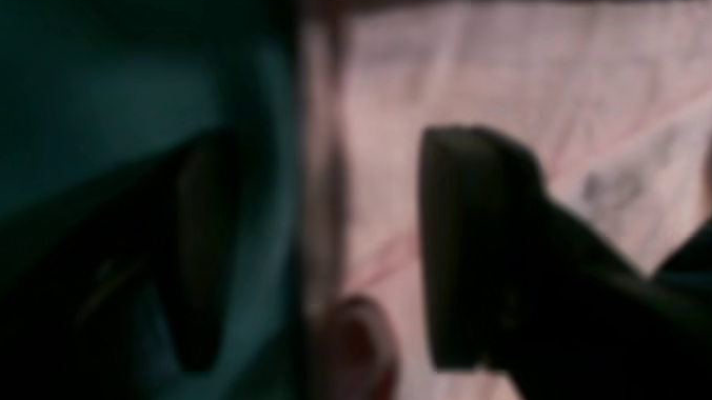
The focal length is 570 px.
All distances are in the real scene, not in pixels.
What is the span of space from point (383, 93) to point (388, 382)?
79 mm

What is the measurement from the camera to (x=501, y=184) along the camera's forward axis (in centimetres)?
8.4

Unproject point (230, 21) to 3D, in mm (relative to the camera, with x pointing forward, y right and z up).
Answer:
(100, -22, 31)

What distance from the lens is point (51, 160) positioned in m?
0.082

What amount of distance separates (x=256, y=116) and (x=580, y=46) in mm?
127

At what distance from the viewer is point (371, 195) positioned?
0.136 m

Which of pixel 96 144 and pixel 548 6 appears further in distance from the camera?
pixel 548 6

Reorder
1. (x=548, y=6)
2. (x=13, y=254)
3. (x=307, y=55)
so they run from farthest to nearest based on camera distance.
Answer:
(x=548, y=6), (x=307, y=55), (x=13, y=254)

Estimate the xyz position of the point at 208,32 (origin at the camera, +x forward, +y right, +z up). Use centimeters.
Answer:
(9.7, -2.5, 2.8)

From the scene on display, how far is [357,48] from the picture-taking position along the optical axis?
123 mm

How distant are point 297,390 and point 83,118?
8.2 centimetres

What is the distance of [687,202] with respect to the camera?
13.50 inches

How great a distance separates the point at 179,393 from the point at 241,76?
0.205 feet

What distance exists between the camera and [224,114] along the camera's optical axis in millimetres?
103

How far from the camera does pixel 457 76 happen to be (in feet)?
0.477

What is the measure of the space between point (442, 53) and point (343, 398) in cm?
9.1

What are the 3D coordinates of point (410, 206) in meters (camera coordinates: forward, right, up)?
(0.148, 0.014, -0.002)

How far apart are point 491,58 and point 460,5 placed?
0.020m

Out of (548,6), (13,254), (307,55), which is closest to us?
(13,254)

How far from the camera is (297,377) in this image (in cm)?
13.5

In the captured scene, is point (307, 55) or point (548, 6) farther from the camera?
point (548, 6)

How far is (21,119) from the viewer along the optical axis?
0.257ft
